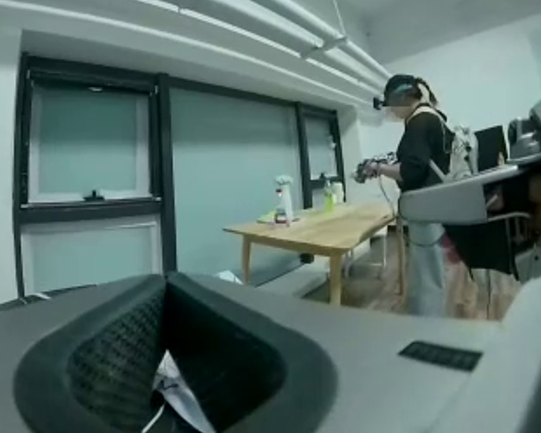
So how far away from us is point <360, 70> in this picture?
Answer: About 104.0 in
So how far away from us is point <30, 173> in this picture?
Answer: About 38.2 in
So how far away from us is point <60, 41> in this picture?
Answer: About 30.1 in
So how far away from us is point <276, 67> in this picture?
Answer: About 79.4 in
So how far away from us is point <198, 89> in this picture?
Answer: About 67.9 in
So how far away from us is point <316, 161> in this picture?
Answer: About 123.5 in
